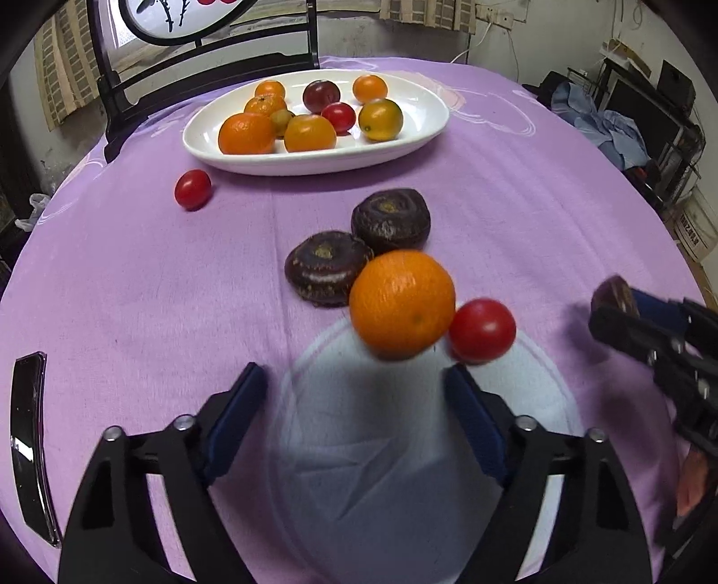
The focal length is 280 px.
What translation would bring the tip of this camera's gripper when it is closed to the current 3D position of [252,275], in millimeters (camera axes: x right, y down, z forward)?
(-56, -46, 12)

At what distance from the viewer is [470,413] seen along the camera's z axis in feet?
0.280

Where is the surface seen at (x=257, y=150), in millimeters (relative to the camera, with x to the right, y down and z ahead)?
(-72, -107, 175)

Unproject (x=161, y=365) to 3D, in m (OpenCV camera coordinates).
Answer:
(-0.100, 0.036, 0.115)

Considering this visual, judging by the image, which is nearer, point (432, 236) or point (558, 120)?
point (432, 236)

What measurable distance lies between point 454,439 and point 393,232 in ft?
0.336

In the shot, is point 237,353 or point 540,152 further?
point 540,152

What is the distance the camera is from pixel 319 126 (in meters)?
0.166

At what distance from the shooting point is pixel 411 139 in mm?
162

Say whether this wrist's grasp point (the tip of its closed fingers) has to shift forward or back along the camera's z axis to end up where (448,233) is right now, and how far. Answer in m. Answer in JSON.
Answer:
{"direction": "forward", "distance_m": 0.032}

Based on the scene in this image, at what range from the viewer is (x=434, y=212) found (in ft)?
0.563

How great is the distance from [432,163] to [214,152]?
0.191 m

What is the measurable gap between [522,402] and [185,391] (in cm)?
16.3

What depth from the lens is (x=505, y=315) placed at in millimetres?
107

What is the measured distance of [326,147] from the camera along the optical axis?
17.3 cm

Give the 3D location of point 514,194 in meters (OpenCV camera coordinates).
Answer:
(0.132, -0.083, 0.189)

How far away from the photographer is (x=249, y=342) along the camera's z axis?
0.124 m

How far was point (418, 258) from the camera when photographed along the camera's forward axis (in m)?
0.105

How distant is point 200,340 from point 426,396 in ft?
0.368

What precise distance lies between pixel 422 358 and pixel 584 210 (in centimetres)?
22.3

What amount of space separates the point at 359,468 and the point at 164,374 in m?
0.105

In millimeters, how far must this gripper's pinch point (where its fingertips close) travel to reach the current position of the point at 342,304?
31

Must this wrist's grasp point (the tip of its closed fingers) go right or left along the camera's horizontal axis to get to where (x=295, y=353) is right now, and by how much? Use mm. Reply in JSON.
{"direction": "left", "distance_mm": 27}

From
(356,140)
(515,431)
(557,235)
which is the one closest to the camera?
(515,431)

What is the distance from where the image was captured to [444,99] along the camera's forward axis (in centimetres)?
27.9

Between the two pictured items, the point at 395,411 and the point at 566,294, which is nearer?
the point at 395,411

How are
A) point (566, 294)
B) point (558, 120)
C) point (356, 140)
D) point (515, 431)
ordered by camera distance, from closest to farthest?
1. point (515, 431)
2. point (566, 294)
3. point (356, 140)
4. point (558, 120)
